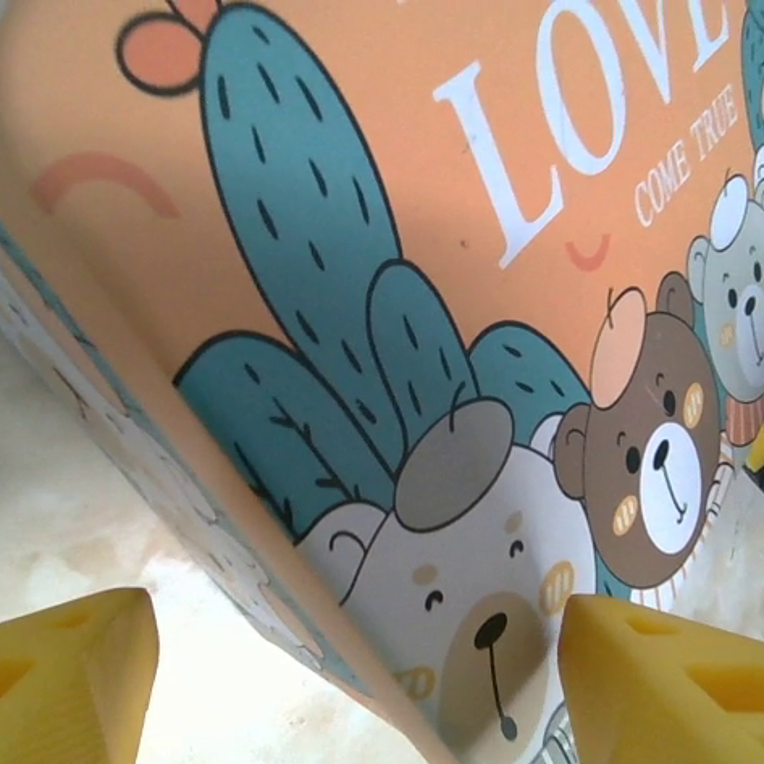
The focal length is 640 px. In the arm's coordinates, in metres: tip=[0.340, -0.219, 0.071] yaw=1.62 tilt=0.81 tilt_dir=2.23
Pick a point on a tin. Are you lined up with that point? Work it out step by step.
Tin: at (414, 241)
Going straight down, the gripper lands at: (358, 624)
Offset right in the picture ~ -0.007 m (as if seen from straight overhead; perspective puts the point's pixel right of the landing spot)
Offset up in the picture ~ 0.052 m
Picture right, in the arm's axes = (cos(yaw), sin(yaw)) = (cos(1.62), sin(1.62)) = (-0.049, 0.999)
Picture up, in the arm's axes = (-sin(yaw), cos(yaw)) = (-0.999, -0.049)
Move = offset right * picture right + offset up * picture up = -0.007 * (-0.049, 0.999) + 0.052 * (-0.999, -0.049) = (-0.052, -0.010) m
New position = tip + move = (0.340, -0.219) + (-0.052, -0.010) = (0.288, -0.229) m
Length of the move = sqrt((-0.052)**2 + (-0.010)**2) = 0.053 m
Lined up (within 0.02 m)? 0.053 >= 0.02, so no
